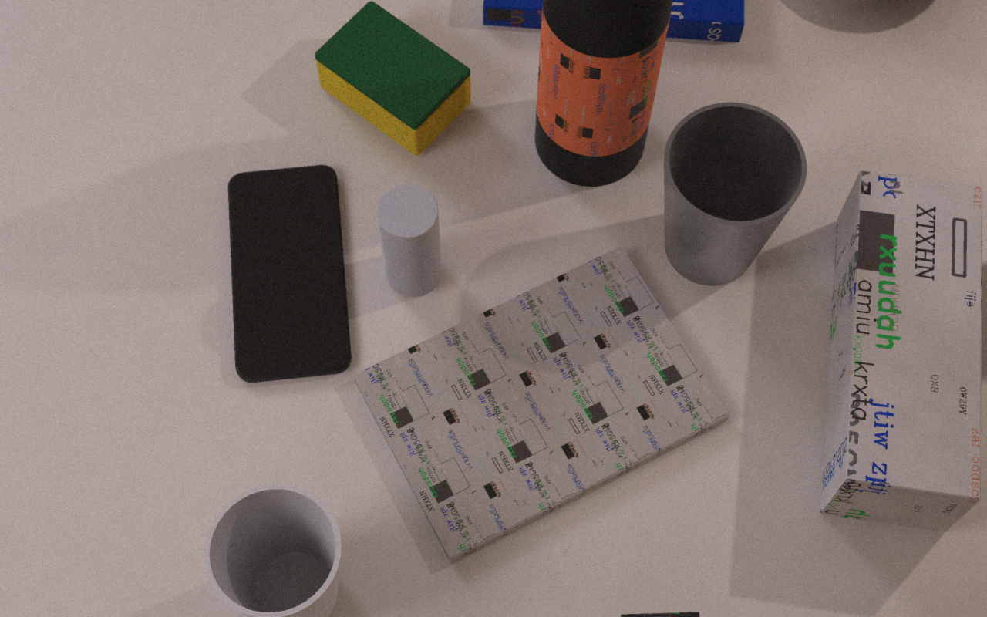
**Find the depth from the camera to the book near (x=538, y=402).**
877 mm

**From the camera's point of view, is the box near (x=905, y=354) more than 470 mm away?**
yep

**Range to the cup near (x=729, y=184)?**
917 mm

